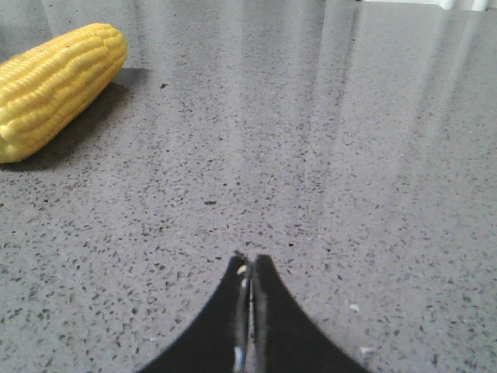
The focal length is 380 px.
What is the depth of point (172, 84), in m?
0.32
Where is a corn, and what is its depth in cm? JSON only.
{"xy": [55, 86], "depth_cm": 22.7}
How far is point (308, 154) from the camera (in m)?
0.24
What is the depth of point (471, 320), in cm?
15.3
